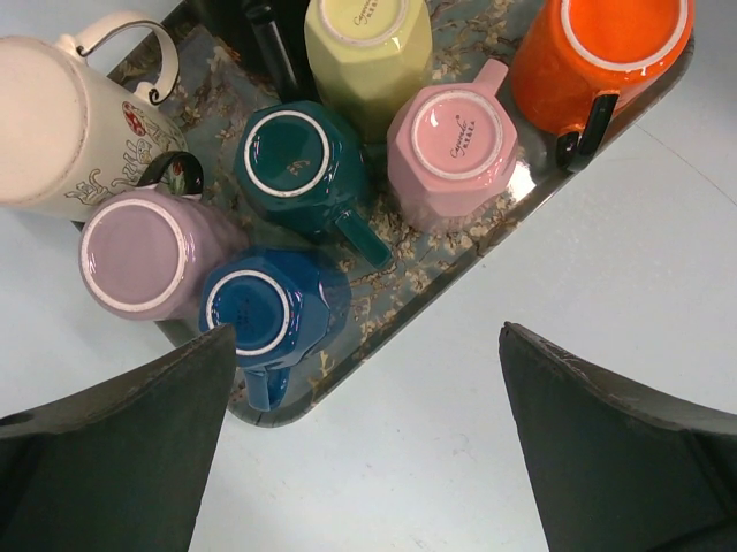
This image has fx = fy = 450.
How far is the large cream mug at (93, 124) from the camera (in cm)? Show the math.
Actual size ~ 11.5 cm
Edge pixels: (93, 24), (93, 211)
Apparent size = 211 - 24 = 187 px
Distance = focal length * actual size / apparent size = 450 * 11.5 / 187 = 27.7 cm
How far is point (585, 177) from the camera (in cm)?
34.1
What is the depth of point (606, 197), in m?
0.34
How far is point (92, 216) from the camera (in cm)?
28.1
